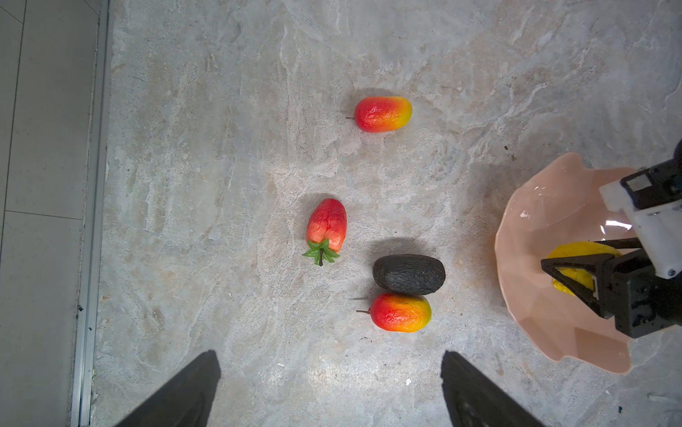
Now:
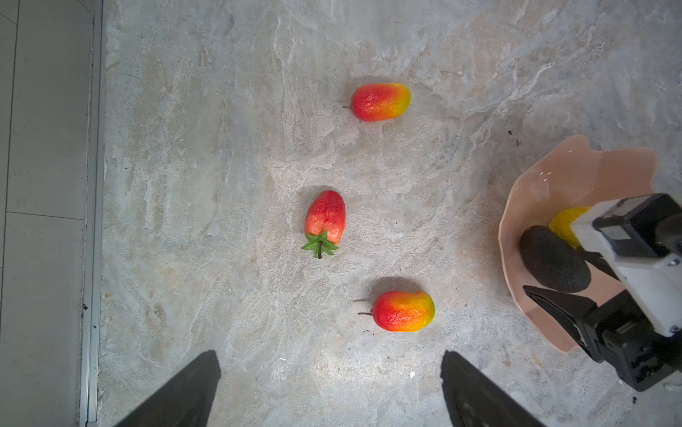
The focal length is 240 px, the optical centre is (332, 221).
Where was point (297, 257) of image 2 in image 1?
[297, 264]
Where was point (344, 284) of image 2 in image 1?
[343, 291]
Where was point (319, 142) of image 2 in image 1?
[322, 151]
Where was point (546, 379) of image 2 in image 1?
[537, 388]
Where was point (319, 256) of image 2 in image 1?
[319, 263]
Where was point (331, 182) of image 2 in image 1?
[332, 190]
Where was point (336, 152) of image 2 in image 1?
[339, 161]
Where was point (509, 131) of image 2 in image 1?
[505, 147]
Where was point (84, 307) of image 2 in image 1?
[79, 309]
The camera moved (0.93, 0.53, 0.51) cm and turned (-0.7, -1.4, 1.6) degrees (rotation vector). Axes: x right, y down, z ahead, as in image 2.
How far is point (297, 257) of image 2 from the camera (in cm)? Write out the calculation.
In image 1: (297, 264)
Lens distortion: small
Corrected for the turn = (297, 264) rotated by (0.7, 1.4, -1.6) degrees = (304, 262)
Parallax in x = 304 - 297 = 7 px, too small to triangulate
Estimated depth ≈ 32.4 cm
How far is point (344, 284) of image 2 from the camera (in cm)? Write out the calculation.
In image 1: (343, 291)
Lens distortion: small
Corrected for the turn = (343, 291) rotated by (0.7, 1.4, -1.6) degrees = (351, 288)
Parallax in x = 351 - 344 = 7 px, too small to triangulate
Estimated depth ≈ 32.6 cm
